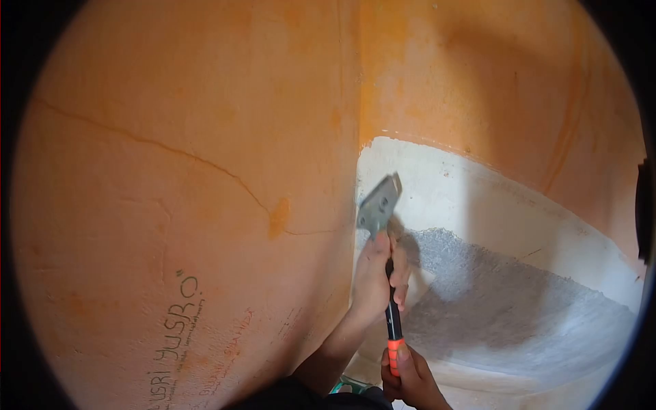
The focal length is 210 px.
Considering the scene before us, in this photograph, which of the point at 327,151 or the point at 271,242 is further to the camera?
the point at 327,151

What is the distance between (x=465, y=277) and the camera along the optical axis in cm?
30.9

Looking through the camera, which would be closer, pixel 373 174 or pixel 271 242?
pixel 271 242

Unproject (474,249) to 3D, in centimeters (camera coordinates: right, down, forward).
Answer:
(21.6, 5.6, 26.0)

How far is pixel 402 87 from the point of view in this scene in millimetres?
176

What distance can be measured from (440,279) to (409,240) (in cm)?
11.8

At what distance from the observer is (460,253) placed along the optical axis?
0.923 ft

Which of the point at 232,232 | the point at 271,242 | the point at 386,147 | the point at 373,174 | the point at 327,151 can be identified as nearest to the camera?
the point at 232,232

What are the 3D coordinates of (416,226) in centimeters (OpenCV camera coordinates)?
(12.5, 2.1, 29.6)

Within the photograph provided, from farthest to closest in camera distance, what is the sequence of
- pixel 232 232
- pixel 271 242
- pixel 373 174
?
pixel 373 174, pixel 271 242, pixel 232 232

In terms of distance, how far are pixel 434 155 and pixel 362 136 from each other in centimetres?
8.8

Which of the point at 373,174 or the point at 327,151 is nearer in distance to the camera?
the point at 327,151

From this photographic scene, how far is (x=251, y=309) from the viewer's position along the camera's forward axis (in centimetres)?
16.1

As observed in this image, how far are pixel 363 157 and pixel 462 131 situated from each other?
0.422ft

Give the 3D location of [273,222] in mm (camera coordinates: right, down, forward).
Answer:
(-44, 9, 156)

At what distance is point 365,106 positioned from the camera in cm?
21.1

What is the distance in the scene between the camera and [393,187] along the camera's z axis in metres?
0.244

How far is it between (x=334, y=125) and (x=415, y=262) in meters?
0.277

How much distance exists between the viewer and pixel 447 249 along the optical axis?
0.291 m

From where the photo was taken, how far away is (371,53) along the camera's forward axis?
0.165 m

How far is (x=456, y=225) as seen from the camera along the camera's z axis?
0.836ft

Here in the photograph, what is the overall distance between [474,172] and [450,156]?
0.112 ft

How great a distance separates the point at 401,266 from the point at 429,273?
14.2cm
